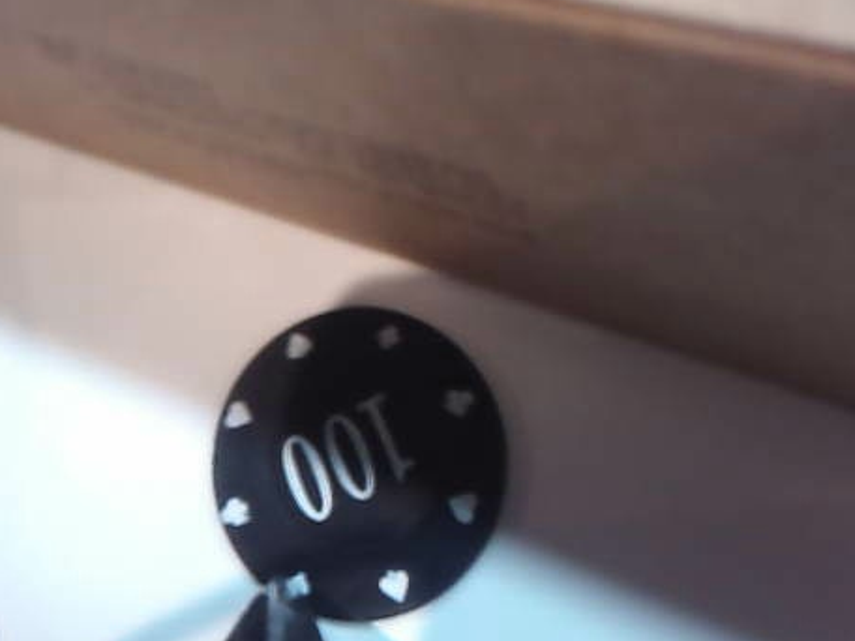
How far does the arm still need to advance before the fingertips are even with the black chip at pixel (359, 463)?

1.6 cm more.

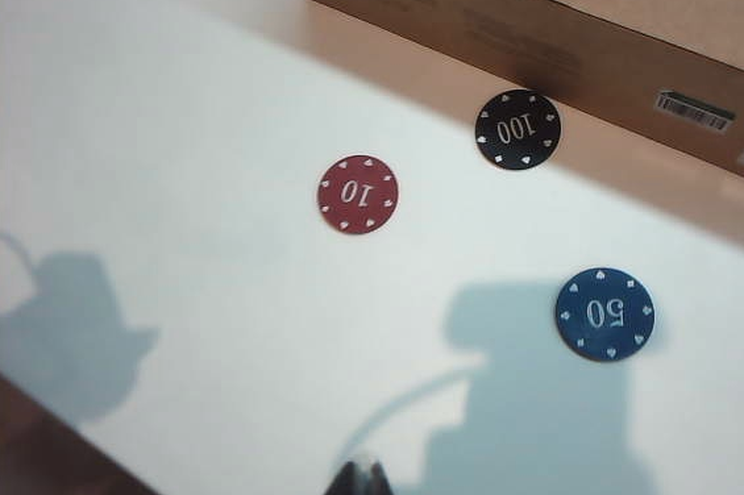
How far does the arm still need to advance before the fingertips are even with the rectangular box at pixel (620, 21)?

15.2 cm more.

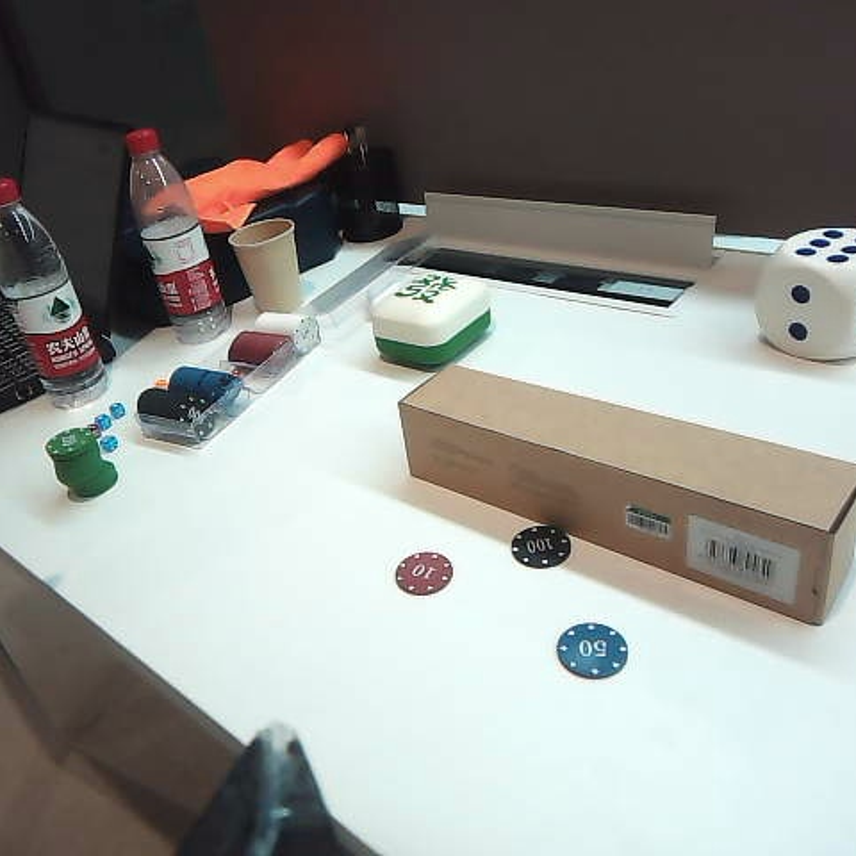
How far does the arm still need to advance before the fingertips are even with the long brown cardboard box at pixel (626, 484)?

33.9 cm more.

